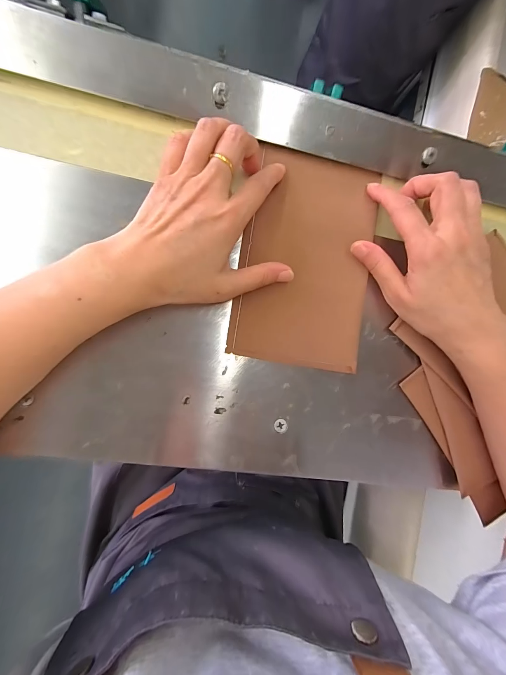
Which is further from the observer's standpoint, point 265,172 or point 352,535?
point 352,535

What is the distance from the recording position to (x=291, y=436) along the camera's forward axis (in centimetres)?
25.0

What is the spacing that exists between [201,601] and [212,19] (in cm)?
168.2

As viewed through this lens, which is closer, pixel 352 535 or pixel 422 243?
pixel 422 243

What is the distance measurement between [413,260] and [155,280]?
193 mm

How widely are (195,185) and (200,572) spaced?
0.26 m

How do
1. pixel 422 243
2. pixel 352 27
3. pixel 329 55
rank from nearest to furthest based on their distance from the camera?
pixel 422 243
pixel 352 27
pixel 329 55

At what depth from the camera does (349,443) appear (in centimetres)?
25.8

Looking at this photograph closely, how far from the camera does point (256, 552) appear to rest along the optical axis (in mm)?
224

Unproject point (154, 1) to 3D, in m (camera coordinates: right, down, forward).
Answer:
(-0.375, -1.281, 1.112)

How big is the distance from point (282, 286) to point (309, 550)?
0.21m

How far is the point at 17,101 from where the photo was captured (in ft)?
0.71

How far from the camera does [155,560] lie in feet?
0.71

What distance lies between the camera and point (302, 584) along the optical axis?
0.20 m

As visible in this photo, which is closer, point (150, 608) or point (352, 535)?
point (150, 608)

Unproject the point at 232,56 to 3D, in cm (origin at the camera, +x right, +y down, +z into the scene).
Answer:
(-8.3, -114.1, 118.5)

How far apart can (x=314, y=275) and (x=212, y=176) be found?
0.11 meters

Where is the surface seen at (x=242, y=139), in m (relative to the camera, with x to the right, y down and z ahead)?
(-0.007, -0.135, 0.198)

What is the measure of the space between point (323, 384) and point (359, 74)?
0.63m

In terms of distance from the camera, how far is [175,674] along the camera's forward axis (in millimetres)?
161

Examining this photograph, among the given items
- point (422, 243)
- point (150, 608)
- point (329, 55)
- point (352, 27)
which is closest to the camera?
point (150, 608)

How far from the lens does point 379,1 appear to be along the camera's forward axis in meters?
0.45

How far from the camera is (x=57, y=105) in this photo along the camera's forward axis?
0.723 feet
